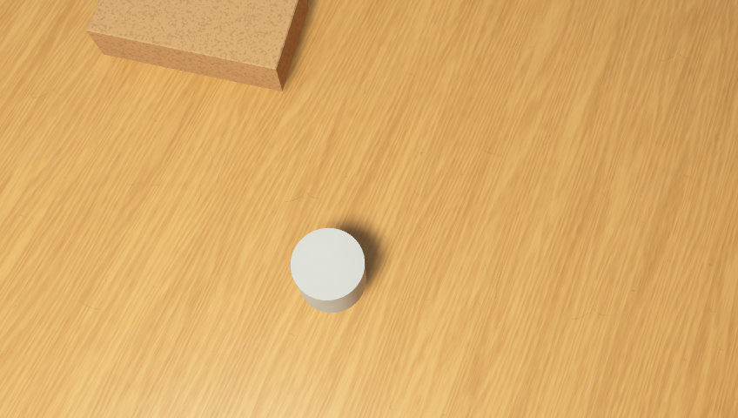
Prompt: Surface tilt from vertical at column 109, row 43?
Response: about 0°

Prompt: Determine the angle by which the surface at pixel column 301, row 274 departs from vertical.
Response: about 90°

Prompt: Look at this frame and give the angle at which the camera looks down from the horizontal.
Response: about 71°

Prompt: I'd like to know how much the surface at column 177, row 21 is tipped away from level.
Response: about 0°

